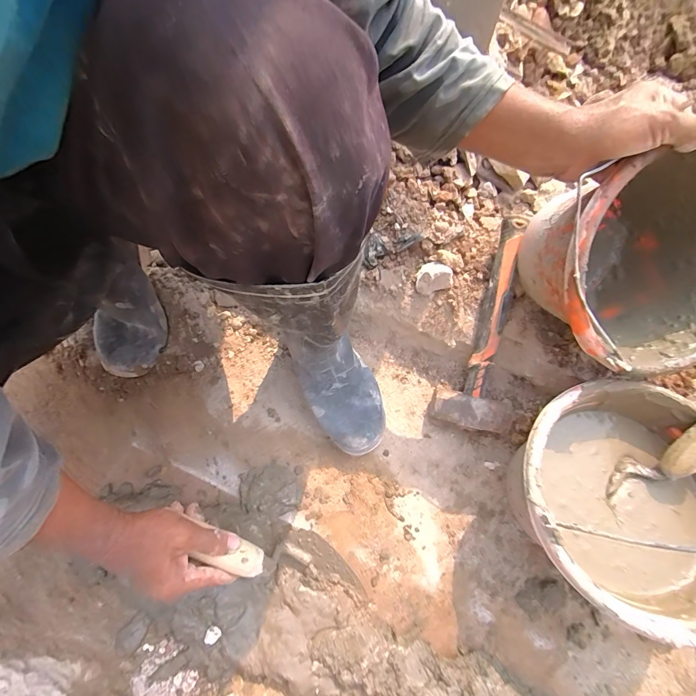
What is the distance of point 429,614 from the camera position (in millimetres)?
438

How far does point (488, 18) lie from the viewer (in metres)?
0.382

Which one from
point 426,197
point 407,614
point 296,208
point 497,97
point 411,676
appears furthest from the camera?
point 426,197

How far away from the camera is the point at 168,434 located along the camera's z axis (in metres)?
0.525

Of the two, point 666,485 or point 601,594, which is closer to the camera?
point 601,594

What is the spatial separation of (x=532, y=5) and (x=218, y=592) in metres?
1.062

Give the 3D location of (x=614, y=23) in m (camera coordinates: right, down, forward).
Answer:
(0.524, -0.637, 0.692)

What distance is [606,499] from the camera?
0.400m

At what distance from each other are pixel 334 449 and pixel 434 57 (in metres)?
0.469

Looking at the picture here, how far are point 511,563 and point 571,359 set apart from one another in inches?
11.07

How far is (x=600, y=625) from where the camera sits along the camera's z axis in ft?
1.413

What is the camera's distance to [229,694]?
40.3 cm

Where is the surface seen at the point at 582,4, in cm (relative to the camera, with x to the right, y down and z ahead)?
(43.5, -63.7, 65.3)

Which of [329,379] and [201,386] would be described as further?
[201,386]

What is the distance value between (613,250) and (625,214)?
0.049 m

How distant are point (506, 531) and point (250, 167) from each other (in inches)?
20.69

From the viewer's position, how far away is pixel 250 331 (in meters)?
0.586

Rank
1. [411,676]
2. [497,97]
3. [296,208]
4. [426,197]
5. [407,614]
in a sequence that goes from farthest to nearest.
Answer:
[426,197] > [407,614] > [411,676] > [497,97] > [296,208]

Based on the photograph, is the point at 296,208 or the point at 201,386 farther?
the point at 201,386

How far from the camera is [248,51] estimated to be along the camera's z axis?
126 millimetres

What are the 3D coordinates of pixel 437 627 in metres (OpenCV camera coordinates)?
(0.110, 0.343, 0.433)

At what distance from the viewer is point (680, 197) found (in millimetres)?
397

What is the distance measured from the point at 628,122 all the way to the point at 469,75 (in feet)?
0.435
